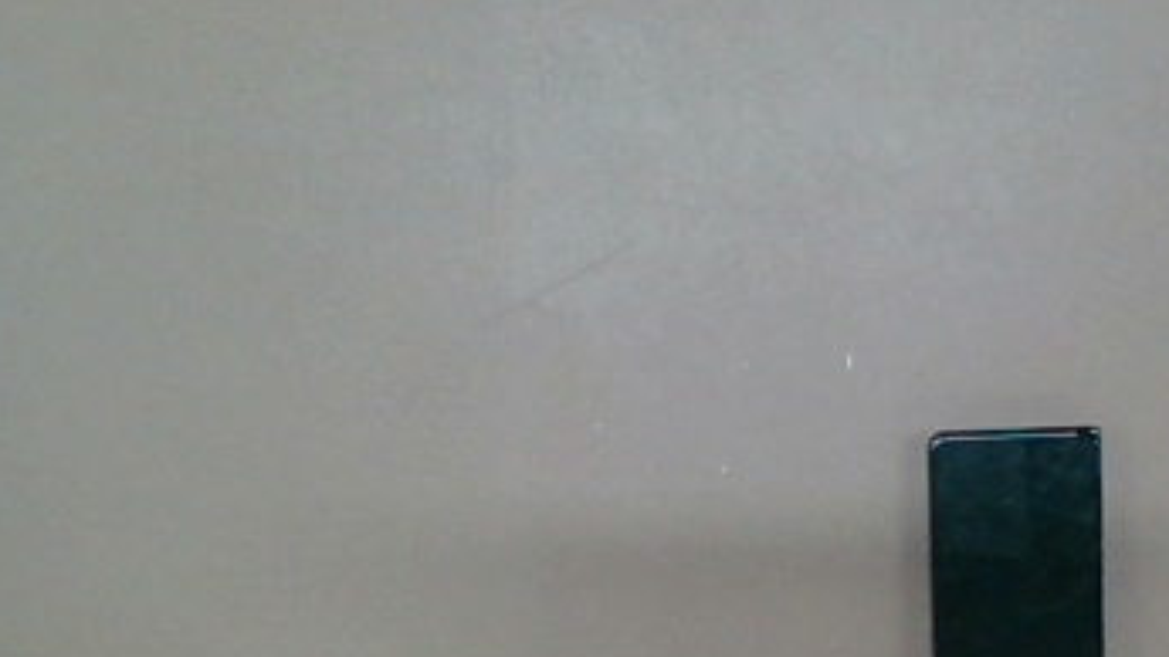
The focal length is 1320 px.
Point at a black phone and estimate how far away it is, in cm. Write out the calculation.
Location: (1018, 607)
Edges: (933, 611), (1102, 611)
Size in pixels = 1102 − 933 = 169 px
Actual size ≈ 7.1 cm
Distance from the camera = focal length × actual size ÷ size in pixels = 1320 × 7.1 ÷ 169 = 55.5 cm
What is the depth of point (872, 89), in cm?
53.5
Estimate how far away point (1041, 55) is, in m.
0.53
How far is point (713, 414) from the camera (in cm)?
55.2
